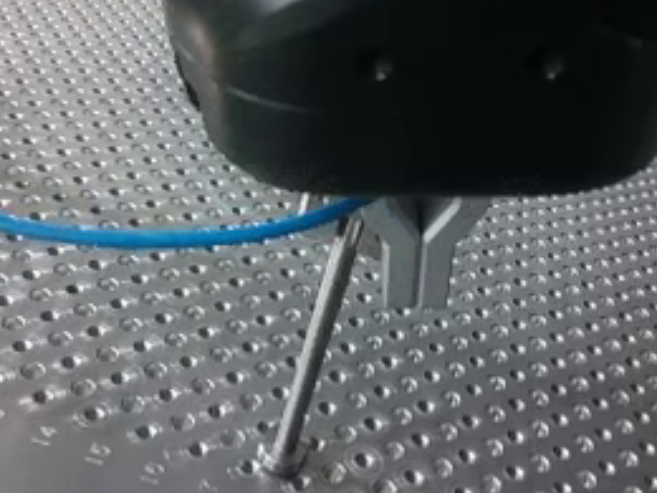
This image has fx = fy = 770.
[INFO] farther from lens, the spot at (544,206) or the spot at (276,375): the spot at (544,206)
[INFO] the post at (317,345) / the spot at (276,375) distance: 2.9 inches
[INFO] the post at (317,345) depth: 10.0 inches
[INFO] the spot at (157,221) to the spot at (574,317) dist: 8.9 inches
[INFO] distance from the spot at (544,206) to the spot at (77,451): 13.7 inches
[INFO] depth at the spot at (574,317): 16.1 inches
